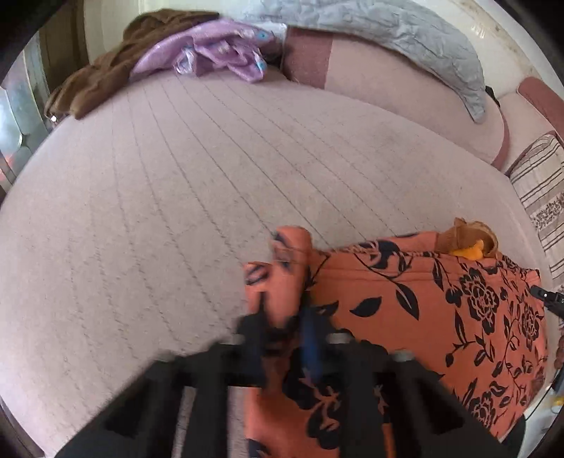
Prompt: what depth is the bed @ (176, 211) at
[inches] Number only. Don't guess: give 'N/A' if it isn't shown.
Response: 5.7

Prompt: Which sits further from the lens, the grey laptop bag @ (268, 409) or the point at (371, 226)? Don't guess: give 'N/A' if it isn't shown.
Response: N/A

